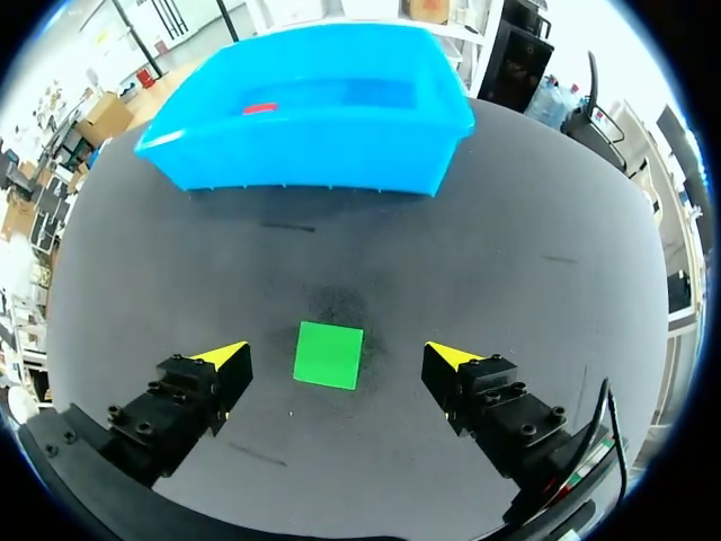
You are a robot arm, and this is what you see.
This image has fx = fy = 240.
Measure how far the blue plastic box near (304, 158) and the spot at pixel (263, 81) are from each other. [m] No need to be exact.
around 0.18 m
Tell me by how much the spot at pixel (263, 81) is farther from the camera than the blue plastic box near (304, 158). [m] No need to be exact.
around 0.07 m
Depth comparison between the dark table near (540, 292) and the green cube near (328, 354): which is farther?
the dark table
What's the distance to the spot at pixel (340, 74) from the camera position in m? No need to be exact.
around 0.19 m
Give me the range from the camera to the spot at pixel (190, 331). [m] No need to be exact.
around 0.14 m
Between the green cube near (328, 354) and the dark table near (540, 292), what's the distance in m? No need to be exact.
around 0.15 m
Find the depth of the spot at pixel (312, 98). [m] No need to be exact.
around 0.19 m
